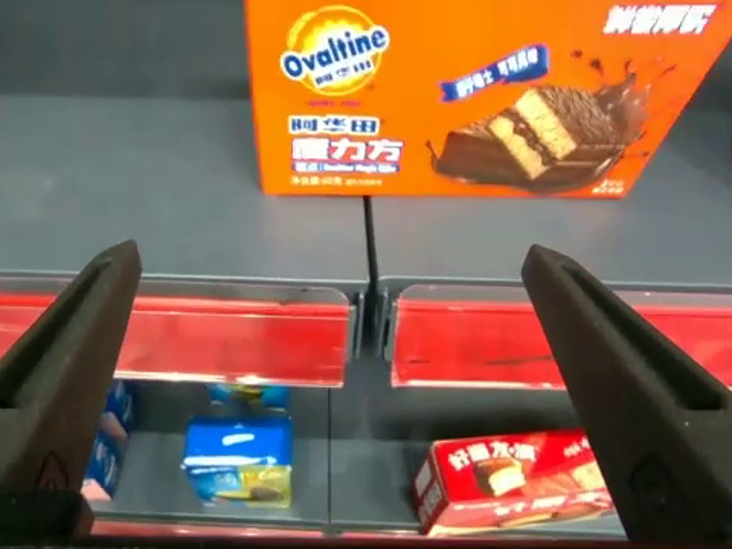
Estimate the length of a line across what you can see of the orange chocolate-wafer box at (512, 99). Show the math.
True span ≈ 17.9 cm
Endpoints: (252, 99), (690, 99)
Span in pixels = 690 - 252 = 438 px
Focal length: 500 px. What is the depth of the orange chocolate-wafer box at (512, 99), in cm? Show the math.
Distance from the camera = focal length · true span / span in pixels = 500 · 17.9 / 438 = 20.4 cm
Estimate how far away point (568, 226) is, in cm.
23.3
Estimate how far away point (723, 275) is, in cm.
21.4
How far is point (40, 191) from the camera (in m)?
0.25
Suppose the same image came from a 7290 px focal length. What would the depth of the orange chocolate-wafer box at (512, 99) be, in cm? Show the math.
Distance from the camera = focal length · true span / span in pixels = 7290 · 17.9 / 438 = 297.9 cm
